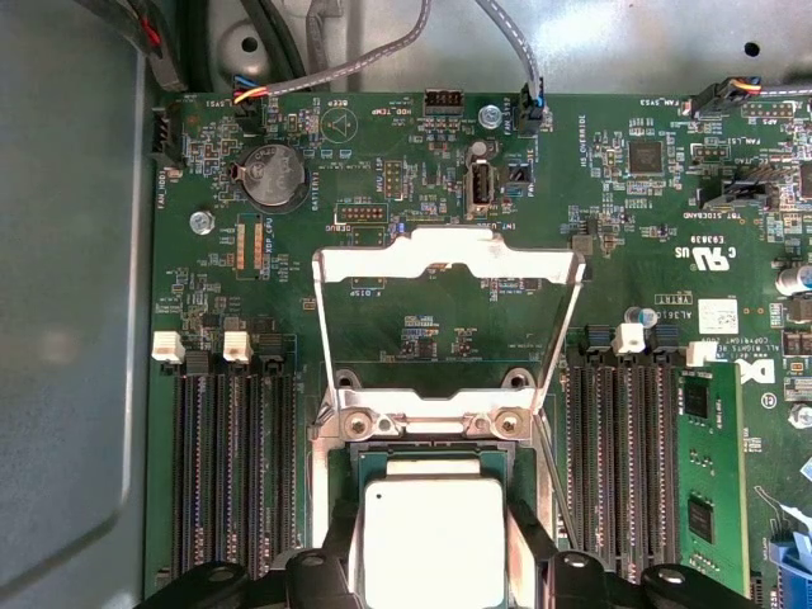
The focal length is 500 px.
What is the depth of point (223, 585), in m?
0.09
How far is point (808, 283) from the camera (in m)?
0.16
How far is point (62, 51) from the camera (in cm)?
12.4
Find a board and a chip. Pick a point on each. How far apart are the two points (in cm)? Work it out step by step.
Board: pixel (618, 171), depth ≈ 16.6 cm
Chip: pixel (643, 152), depth ≈ 16.6 cm
Difference across the image ≈ 1.1 cm
Depth difference = 16.6 − 16.6 = 0.0 cm
Straight-line distance = √(difference across the image² + depth difference²) = √(1.1² + 0.0²) = 1.1 cm
